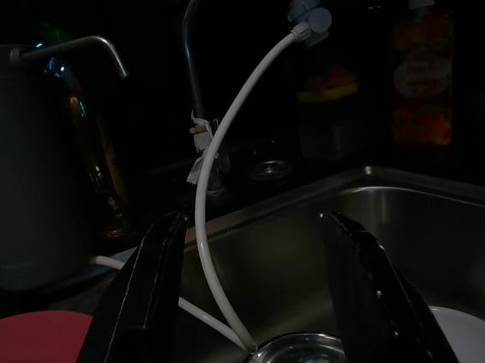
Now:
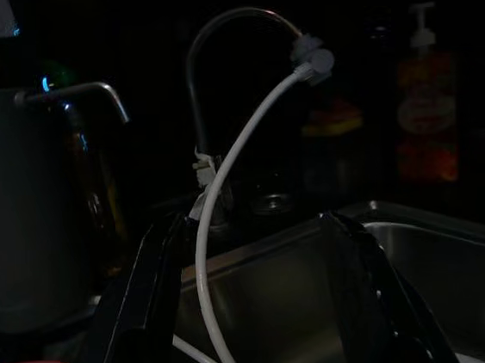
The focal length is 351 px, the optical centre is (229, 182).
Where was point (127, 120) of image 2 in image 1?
[125, 75]
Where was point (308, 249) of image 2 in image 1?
[304, 212]
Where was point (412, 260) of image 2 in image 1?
[405, 221]
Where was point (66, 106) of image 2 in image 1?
[62, 68]
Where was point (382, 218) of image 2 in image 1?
[376, 183]
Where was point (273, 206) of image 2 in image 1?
[270, 171]
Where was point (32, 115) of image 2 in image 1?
[28, 74]
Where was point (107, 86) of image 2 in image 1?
[104, 40]
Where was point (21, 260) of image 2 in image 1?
[24, 219]
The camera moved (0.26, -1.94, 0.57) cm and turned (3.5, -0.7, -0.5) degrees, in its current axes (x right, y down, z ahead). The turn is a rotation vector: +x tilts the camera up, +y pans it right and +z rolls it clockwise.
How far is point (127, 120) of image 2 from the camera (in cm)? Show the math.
In image 1: (125, 75)
Lens distortion: small
With the camera's turn undone = (125, 75) rotated by (-3.5, 0.7, 0.5) degrees = (132, 98)
Parallax in y = 98 - 120 = -22 px
Pixels from centre = 98 - 182 = -84 px
Depth = (focal length × move down - pixels from centre × move ahead) / parallax = (351 × (-1.94) - (-84) × 0.57) / (-22) = (-680.94 - (-47.88)) / (-22) = -633.06 / (-22) = 28.8 cm
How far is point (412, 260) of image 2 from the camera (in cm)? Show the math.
In image 1: (405, 221)
Lens distortion: small
With the camera's turn undone = (405, 221) rotated by (-3.5, 0.7, 0.5) degrees = (412, 245)
Parallax in y = 245 - 260 = -15 px
Pixels from centre = 245 - 182 = 63 px
Depth = (focal length × move down - pixels from centre × move ahead) / parallax = (351 × (-1.94) - 63 × 0.57) / (-15) = (-680.94 - 35.91) / (-15) = -716.85 / (-15) = 47.8 cm
